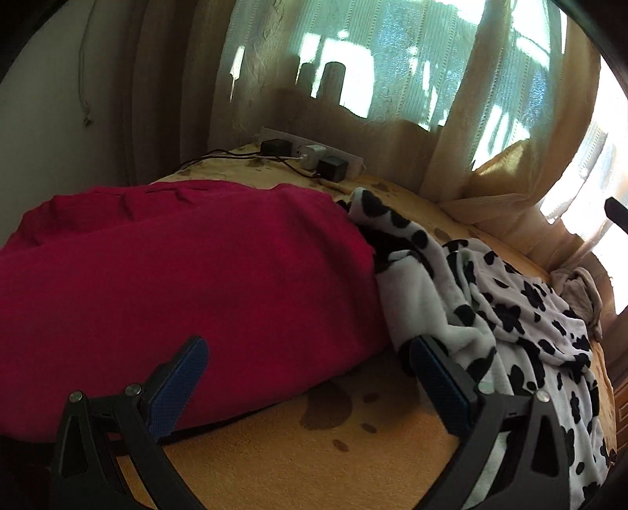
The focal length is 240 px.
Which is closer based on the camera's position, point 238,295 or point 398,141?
point 238,295

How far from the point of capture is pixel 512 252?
17.29 inches

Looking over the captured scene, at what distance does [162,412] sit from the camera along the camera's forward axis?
60 millimetres

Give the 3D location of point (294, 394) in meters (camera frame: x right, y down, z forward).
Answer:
(-0.008, 0.074, 0.126)

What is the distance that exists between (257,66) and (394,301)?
1.871 ft

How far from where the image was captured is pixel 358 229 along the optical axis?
0.189m

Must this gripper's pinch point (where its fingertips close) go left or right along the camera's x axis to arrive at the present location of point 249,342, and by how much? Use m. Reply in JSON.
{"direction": "left", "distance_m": 0.033}

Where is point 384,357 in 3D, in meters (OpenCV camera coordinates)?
(0.063, 0.075, 0.184)

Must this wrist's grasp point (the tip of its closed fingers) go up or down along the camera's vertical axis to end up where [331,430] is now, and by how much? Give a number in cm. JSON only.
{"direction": "down", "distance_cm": 7.3}

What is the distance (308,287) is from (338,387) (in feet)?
0.252

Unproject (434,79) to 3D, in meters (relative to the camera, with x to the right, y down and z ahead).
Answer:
(0.266, -0.399, 0.338)

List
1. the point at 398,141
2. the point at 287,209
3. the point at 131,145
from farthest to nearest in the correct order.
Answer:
the point at 131,145
the point at 398,141
the point at 287,209

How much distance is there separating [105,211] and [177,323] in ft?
0.553

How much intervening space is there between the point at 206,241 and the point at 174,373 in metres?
0.102

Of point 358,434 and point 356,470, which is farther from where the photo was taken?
point 358,434

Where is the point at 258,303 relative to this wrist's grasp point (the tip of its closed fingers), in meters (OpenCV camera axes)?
(-0.030, -0.013, 0.008)

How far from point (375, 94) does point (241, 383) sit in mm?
528

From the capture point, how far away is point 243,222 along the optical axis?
0.566ft

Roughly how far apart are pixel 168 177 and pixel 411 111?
1.643 feet

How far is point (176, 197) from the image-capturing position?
0.712 ft

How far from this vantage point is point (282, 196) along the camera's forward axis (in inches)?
7.86

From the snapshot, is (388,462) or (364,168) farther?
(364,168)

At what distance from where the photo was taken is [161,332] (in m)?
0.112

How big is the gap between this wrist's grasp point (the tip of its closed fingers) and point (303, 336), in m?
0.010

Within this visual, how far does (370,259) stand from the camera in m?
0.172

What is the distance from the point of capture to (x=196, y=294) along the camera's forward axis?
0.423 feet

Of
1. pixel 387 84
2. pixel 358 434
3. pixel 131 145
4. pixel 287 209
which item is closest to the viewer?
pixel 358 434
